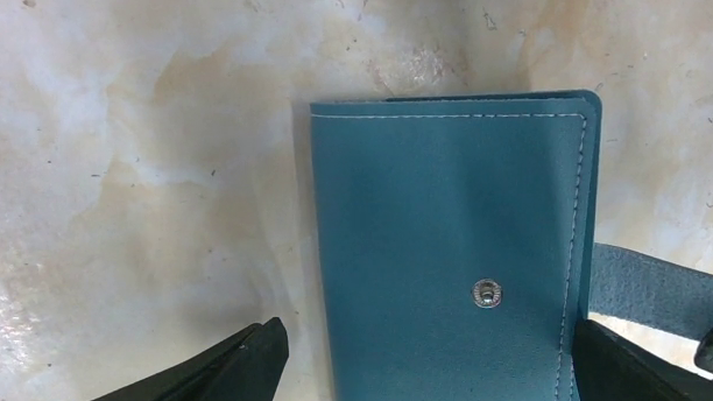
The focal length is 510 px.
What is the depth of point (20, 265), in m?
0.126
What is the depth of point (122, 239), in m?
0.133
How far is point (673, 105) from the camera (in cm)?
18.7
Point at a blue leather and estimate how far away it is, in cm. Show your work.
Pixel: (457, 175)
Edge pixels: (322, 273), (590, 264)
Span in pixels = sqrt((590 - 322)^2 + (273 - 264)^2) = 268 px
Real span: about 7.4 cm
Distance = focal length * real span / span in pixels = 510 * 7.4 / 268 = 14.1 cm
